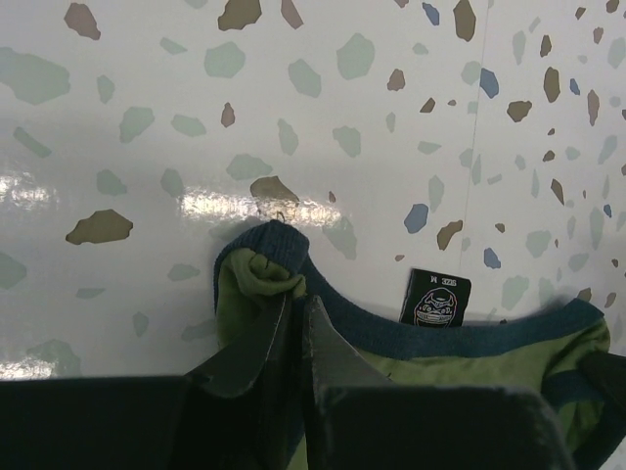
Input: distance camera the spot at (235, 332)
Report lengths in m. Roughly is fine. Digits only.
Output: 0.14
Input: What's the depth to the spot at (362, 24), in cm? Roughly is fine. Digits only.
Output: 16
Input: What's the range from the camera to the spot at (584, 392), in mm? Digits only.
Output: 212
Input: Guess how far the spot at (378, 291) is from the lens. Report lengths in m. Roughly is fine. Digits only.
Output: 0.18
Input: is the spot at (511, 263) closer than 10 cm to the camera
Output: no
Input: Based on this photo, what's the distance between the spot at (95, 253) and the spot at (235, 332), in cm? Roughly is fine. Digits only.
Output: 6
